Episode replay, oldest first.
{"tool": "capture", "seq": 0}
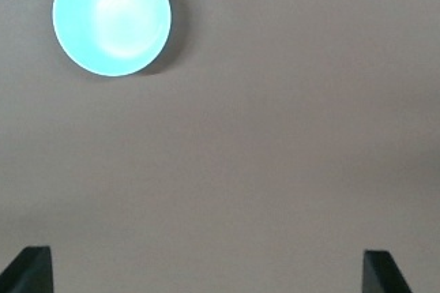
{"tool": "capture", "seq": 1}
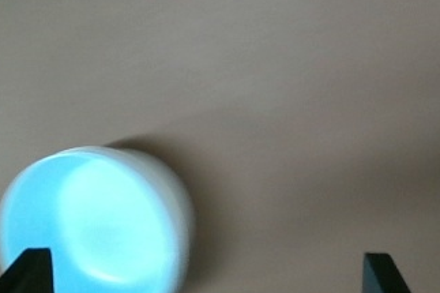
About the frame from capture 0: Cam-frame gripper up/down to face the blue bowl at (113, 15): Up
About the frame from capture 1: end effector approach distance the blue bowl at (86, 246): 199mm
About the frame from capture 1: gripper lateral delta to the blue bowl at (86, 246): Left by 101mm
